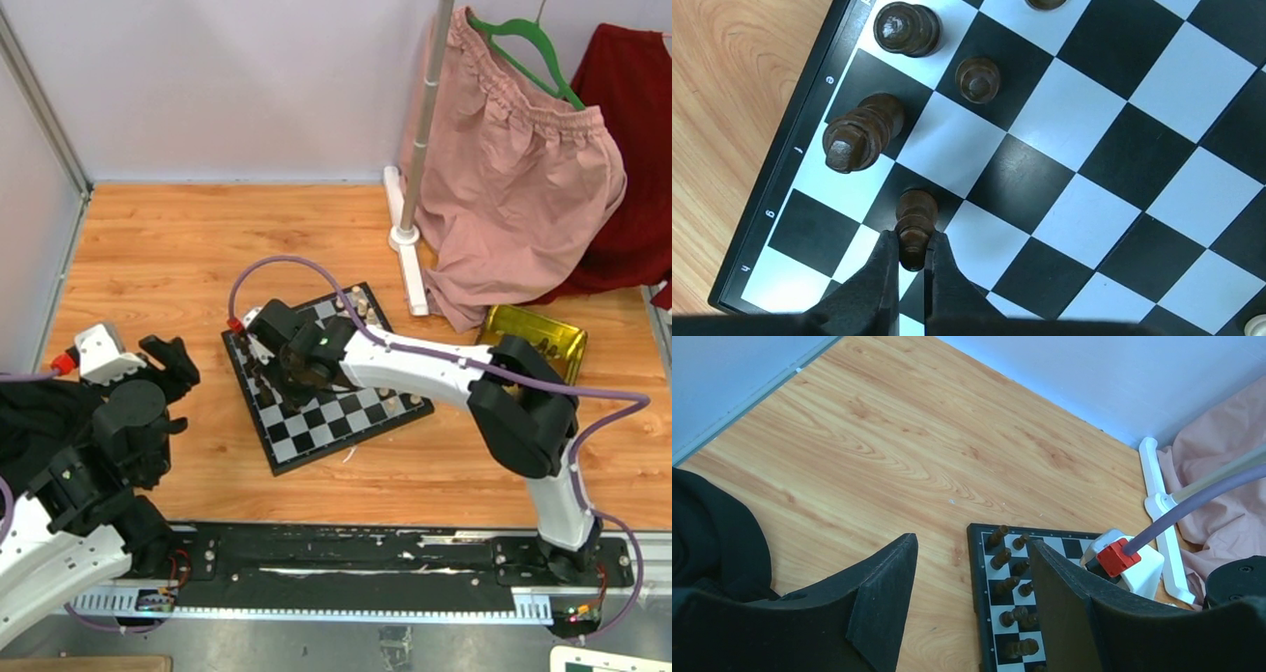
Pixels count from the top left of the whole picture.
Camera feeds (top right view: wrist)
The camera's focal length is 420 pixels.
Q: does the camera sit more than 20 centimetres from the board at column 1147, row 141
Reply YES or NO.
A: NO.
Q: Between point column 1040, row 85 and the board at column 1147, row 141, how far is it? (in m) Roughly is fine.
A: 0.05 metres.
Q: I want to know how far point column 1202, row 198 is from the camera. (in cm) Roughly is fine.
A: 17 centimetres.
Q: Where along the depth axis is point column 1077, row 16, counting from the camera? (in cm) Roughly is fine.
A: 15 centimetres.
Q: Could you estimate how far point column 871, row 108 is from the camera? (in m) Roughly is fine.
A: 0.13 metres.
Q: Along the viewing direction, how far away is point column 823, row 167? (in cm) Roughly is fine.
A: 16 centimetres.
